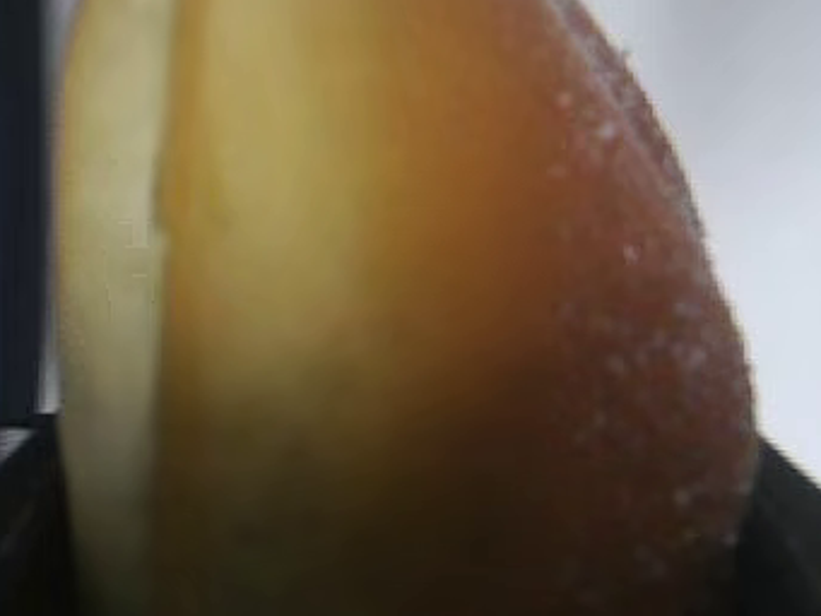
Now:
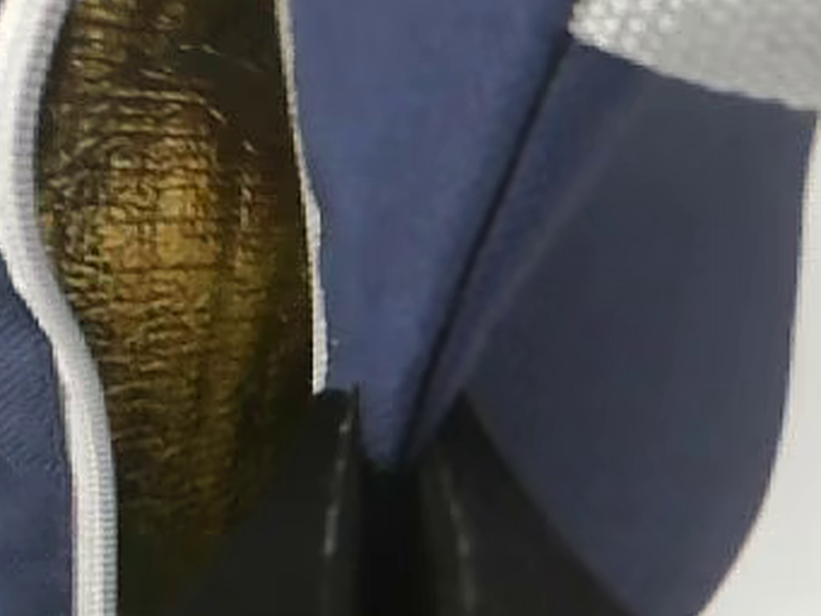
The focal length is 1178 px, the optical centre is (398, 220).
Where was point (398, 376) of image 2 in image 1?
moved
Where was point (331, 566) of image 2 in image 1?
on the gripper
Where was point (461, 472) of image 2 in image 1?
on the gripper
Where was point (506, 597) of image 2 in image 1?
on the gripper
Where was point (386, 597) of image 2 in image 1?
on the gripper
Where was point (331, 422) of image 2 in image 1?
on the gripper
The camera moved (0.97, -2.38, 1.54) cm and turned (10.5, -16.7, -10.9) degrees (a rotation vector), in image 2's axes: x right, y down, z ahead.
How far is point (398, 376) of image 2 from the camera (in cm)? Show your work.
Match in image 1: it moved, so can't triangulate
Depth ≈ 10.3 cm
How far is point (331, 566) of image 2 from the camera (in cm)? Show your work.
Match in image 1: it moves with the camera, so can't triangulate
Depth ≈ 8.3 cm
